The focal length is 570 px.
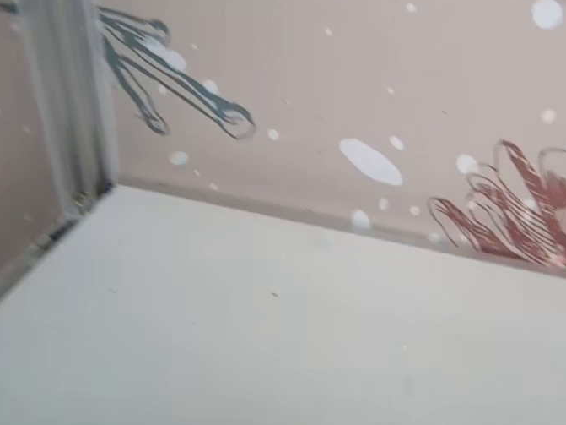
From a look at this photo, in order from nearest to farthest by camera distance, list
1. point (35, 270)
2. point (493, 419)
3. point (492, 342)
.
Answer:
point (493, 419), point (492, 342), point (35, 270)

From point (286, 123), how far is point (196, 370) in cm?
22.9

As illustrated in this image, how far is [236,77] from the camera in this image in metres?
0.532

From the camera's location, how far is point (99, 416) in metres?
0.380

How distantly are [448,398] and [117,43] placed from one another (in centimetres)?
40.2

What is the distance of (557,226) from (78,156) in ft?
1.503

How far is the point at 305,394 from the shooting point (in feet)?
1.270

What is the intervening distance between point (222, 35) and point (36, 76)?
16.0 cm

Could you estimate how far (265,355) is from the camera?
1.359 feet

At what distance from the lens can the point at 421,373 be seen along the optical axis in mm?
397

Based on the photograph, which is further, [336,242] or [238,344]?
[336,242]

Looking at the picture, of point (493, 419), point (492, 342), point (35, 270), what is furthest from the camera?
point (35, 270)

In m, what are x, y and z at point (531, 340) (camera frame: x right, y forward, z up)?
(0.196, 0.417, -0.095)

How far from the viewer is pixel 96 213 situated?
0.541m

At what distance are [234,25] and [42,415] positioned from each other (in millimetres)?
308

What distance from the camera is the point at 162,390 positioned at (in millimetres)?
393

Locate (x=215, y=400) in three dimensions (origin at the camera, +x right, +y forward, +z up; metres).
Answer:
(-0.039, 0.387, -0.113)

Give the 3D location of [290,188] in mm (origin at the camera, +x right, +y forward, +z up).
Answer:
(13, 571, 22)

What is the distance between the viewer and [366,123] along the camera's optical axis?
0.515 metres

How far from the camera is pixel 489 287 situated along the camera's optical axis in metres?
0.466

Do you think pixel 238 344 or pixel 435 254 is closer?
pixel 238 344

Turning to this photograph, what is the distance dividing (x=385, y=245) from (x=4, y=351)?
0.289m

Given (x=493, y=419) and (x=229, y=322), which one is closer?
(x=493, y=419)
